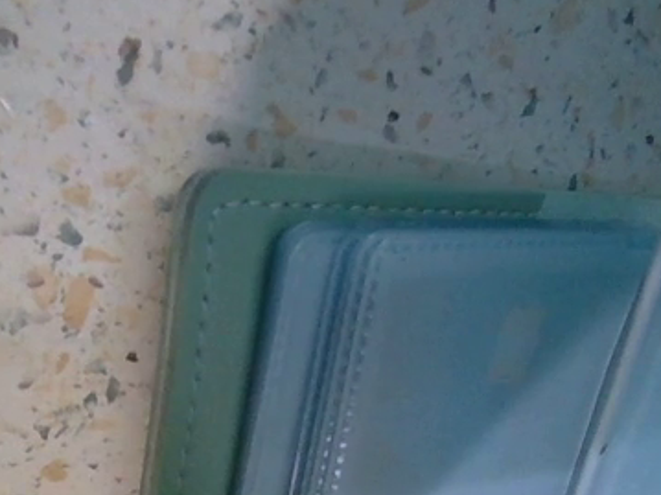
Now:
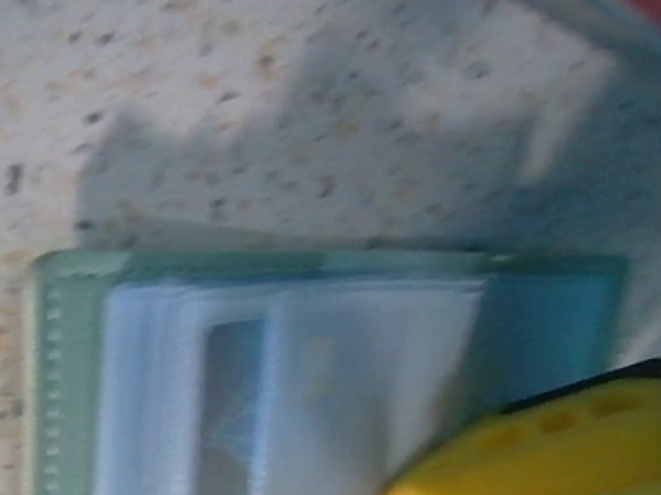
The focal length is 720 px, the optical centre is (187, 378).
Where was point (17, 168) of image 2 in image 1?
[133, 44]
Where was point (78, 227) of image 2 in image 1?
[210, 139]
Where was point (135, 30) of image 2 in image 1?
out of view
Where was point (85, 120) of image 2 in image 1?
out of view
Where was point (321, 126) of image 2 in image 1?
[537, 12]
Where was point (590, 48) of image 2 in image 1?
out of view
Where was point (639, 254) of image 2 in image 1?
out of view
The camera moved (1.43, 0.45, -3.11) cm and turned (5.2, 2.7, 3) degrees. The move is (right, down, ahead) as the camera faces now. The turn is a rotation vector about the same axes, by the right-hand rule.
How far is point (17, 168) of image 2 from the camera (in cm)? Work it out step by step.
Same point in image 1: (133, 44)
Lens distortion: small
Without the rotation = (133, 44) rotated by (-5.2, -2.7, -3) degrees = (86, 123)
Parallax in x = 86 - 17 = 69 px
Pixels from centre = 86 - 187 = -101 px
Depth = (focal length * move right - pixels from centre * move ahead) / parallax = (720 * 1.43 - (-101) * (-3.11)) / 69 = (1029.6 - 314.11) / 69 = 715.49 / 69 = 10.4 cm
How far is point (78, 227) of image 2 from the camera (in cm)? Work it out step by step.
Same point in image 1: (210, 139)
Lens distortion: small
Without the rotation = (210, 139) rotated by (-5.2, -2.7, -3) degrees = (165, 210)
Parallax in x = 165 - 78 = 87 px
Pixels from centre = 165 - 187 = -22 px
Depth = (focal length * move right - pixels from centre * move ahead) / parallax = (720 * 1.43 - (-22) * (-3.11)) / 87 = (1029.6 - 68.42) / 87 = 961.18 / 87 = 11.0 cm
